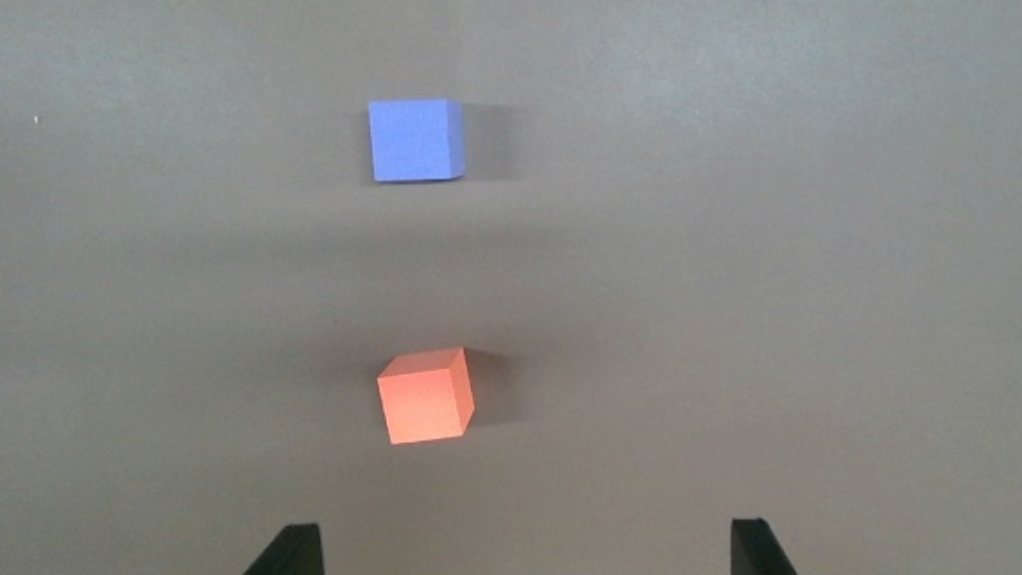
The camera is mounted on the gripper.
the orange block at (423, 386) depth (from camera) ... 57.0 cm
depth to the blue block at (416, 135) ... 52.3 cm
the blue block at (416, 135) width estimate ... 6.8 cm
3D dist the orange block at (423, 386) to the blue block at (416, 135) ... 20.2 cm
